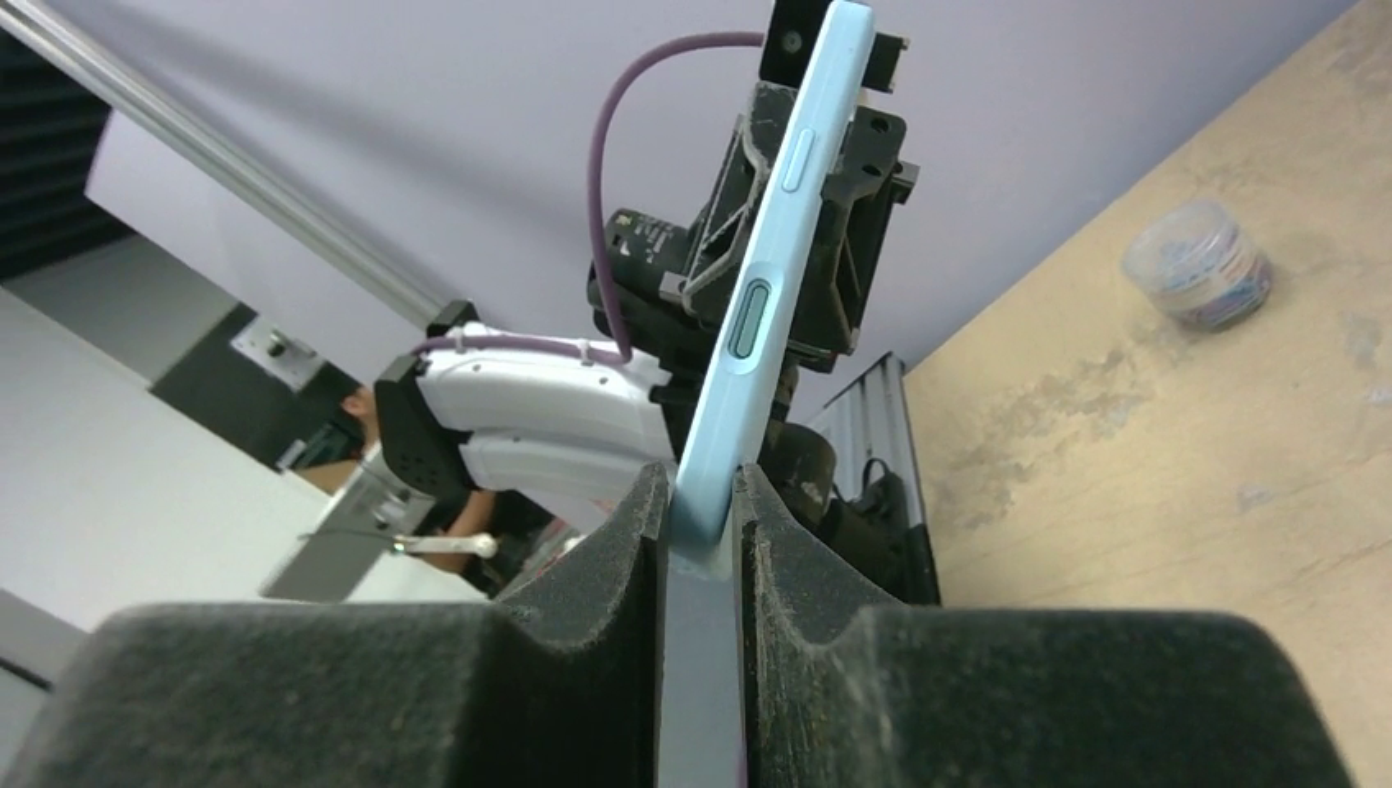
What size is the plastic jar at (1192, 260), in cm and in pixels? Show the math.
Physical span ≈ 7.1 cm
Edges: (1157, 221), (1241, 316)
Span in pixels = sqrt((1241 - 1157)^2 + (316 - 221)^2) = 127 px
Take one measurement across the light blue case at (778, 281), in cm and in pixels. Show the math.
Physical span ≈ 1.3 cm
Edges: (741, 271), (799, 288)
Span in pixels = sqrt((799 - 741)^2 + (288 - 271)^2) = 60 px
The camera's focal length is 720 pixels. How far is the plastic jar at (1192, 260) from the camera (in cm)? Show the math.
Depth = focal length * physical span / span in pixels = 720 * 7.1 / 127 = 40.3 cm
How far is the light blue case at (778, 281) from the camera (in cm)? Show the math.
Depth = focal length * physical span / span in pixels = 720 * 1.3 / 60 = 15.6 cm
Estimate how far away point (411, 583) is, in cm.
295.8
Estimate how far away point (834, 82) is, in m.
0.165
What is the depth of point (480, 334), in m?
0.479
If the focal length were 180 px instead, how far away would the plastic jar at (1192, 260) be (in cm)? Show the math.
Depth = focal length * physical span / span in pixels = 180 * 7.1 / 127 = 10.1 cm
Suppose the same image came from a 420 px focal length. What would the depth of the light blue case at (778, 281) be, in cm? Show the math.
Depth = focal length * physical span / span in pixels = 420 * 1.3 / 60 = 9.1 cm
